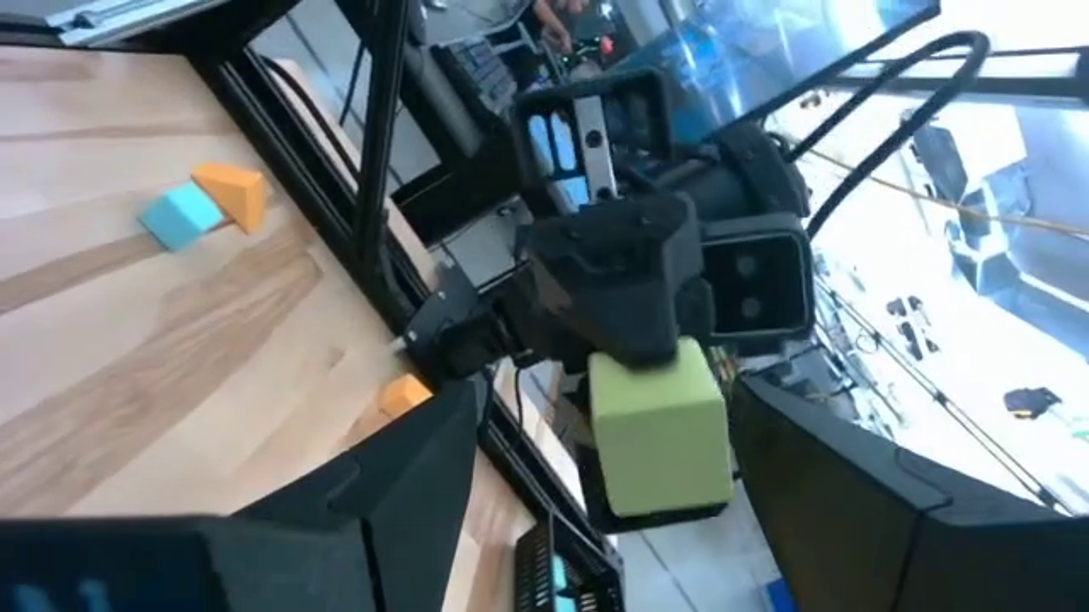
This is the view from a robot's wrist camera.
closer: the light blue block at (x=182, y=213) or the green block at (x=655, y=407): The green block.
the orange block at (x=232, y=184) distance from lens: 41 centimeters.
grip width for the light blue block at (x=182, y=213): 4 centimeters.
